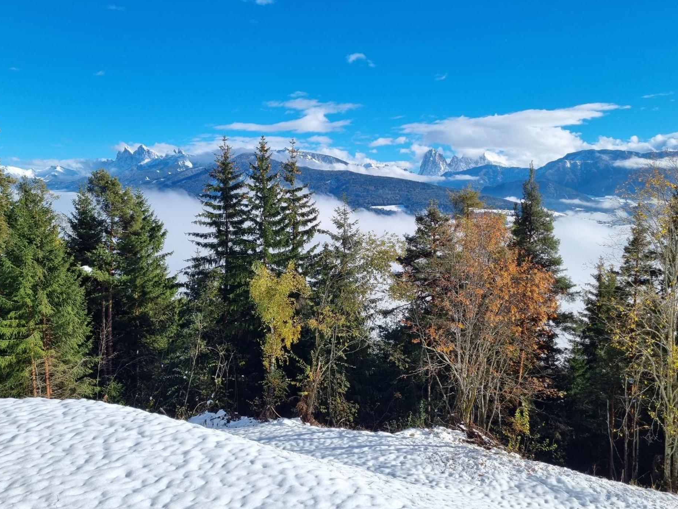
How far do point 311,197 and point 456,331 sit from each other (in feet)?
43.5

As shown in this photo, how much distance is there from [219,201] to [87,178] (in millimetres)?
12823

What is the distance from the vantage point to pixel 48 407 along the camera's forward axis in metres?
9.83

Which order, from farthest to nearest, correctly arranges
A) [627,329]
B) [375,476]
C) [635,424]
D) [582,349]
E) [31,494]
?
[582,349]
[635,424]
[627,329]
[375,476]
[31,494]

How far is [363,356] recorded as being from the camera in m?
27.0

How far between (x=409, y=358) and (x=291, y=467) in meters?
15.5

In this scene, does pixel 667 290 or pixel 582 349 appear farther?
pixel 582 349

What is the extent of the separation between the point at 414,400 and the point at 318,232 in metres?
11.8

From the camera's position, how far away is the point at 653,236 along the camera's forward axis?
12.8 meters

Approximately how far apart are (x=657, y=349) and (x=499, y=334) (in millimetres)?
4908

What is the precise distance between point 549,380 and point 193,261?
793 inches

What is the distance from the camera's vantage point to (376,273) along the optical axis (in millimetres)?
19231

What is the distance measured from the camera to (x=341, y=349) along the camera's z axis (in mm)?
20110

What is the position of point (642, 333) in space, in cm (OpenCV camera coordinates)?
(1044, 272, 1437)

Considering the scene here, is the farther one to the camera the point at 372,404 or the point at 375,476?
the point at 372,404

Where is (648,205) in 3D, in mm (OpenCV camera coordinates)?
(9318, -1478, 12582)

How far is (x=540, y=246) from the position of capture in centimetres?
2259

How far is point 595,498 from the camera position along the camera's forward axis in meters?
10.2

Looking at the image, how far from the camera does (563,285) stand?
22.5 meters

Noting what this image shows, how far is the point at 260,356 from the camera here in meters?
25.3

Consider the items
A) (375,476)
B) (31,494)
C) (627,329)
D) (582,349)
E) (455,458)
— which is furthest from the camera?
(582,349)

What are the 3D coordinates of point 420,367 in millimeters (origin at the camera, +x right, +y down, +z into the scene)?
(3840, 5271, 19758)

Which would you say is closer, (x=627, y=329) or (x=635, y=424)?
(x=627, y=329)
